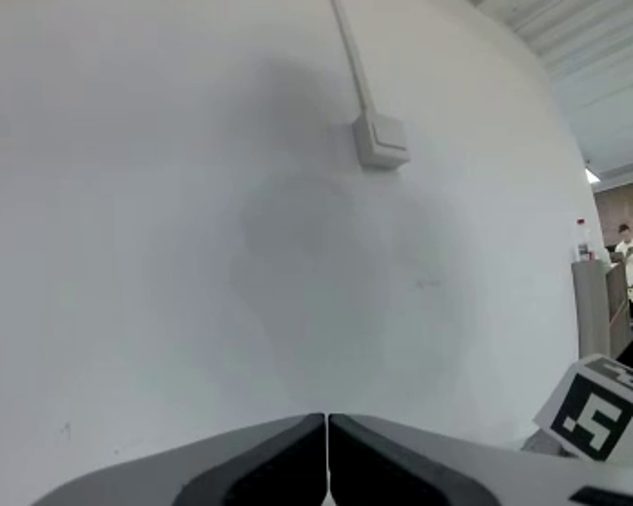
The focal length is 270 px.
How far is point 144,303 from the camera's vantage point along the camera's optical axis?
0.286m

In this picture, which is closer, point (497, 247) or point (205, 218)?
point (205, 218)

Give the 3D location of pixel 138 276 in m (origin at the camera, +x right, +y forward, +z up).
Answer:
(-0.207, 0.289, -0.024)

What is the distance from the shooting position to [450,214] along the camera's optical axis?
53.0 centimetres

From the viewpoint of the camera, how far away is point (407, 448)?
6.7cm

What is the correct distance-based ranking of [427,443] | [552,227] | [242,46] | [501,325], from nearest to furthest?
[427,443] → [242,46] → [501,325] → [552,227]

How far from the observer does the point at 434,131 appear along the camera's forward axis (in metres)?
0.563

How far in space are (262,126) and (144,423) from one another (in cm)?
42.4

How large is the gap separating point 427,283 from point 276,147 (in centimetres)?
33.9

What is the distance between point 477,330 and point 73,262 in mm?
688

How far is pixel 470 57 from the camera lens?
76.2cm

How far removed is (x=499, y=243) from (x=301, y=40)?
2.046 ft

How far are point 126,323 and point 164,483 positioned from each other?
288mm

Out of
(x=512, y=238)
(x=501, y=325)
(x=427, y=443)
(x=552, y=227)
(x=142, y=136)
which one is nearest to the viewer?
(x=427, y=443)

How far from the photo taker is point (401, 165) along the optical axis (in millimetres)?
494

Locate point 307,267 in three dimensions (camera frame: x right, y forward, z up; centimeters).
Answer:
(-1.3, 37.8, -2.0)

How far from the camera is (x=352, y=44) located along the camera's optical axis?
1.672 feet

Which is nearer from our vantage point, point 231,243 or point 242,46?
point 231,243

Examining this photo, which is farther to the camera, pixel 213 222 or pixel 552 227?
pixel 552 227

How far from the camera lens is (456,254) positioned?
515mm

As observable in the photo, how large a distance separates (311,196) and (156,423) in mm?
361

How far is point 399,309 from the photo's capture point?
1.412ft

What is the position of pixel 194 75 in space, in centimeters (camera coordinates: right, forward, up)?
(-18.1, 36.0, 26.8)
